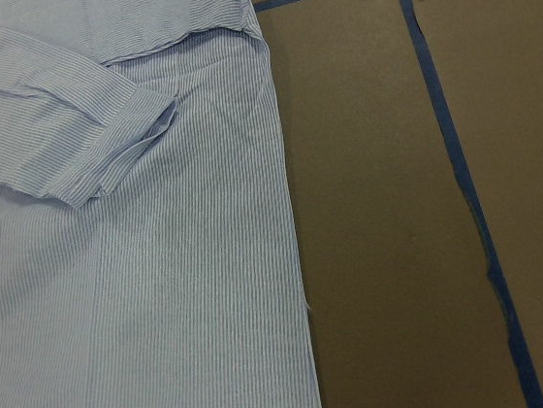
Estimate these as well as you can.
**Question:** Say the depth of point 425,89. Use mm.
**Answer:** I'd say 332 mm.

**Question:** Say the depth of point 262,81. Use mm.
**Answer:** I'd say 358 mm.

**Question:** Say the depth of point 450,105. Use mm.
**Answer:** I'd say 324 mm.

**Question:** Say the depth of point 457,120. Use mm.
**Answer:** I'd say 320 mm.

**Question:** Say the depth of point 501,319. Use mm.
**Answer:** I'd say 278 mm.

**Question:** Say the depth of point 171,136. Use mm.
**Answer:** I'd say 349 mm.

